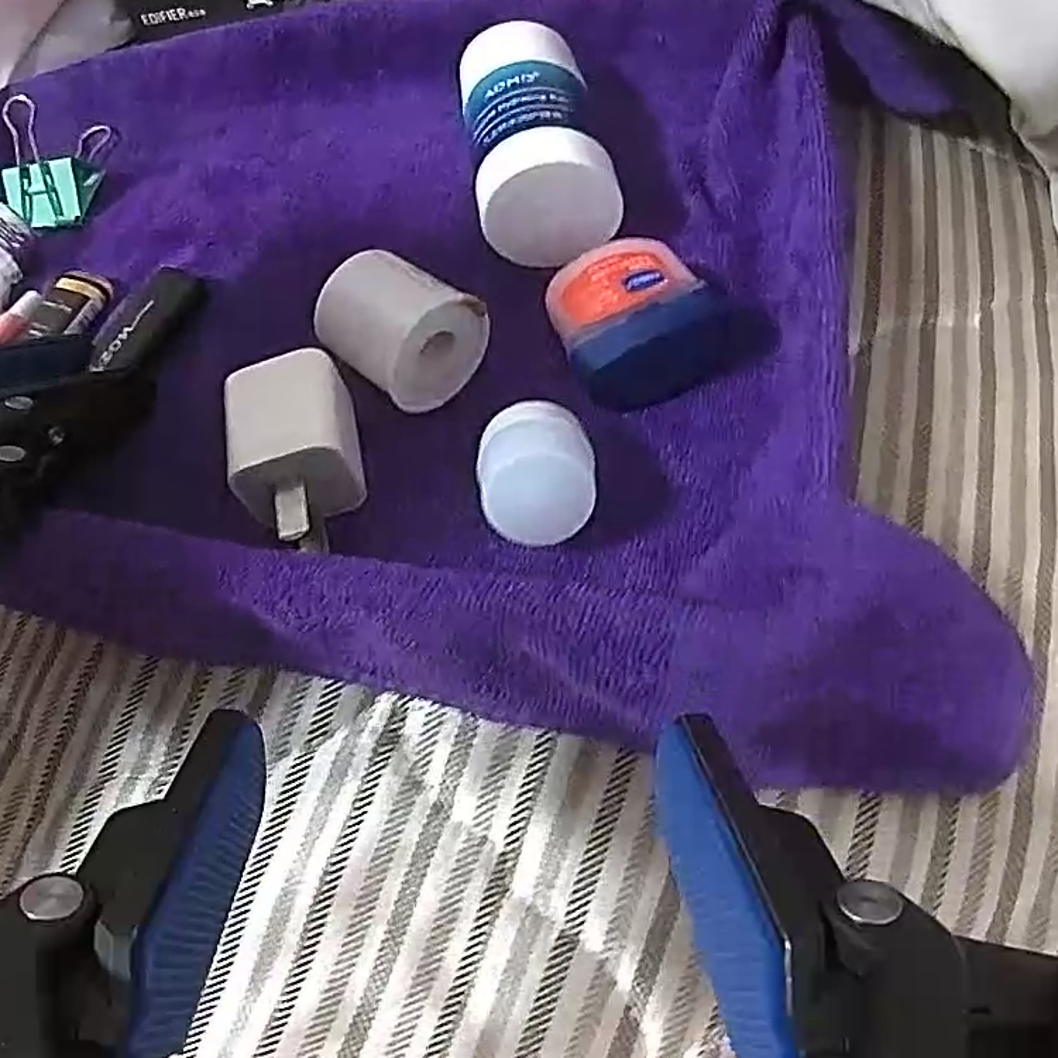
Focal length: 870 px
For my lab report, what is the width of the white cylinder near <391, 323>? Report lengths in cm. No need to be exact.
3 cm
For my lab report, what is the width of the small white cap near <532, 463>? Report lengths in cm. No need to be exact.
2 cm
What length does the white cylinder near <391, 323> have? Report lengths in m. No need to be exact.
0.04 m
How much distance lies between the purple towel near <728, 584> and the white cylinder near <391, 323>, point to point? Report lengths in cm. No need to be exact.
9 cm
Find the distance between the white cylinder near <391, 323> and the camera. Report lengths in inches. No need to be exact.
7 in
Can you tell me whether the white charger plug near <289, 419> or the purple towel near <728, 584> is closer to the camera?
the purple towel
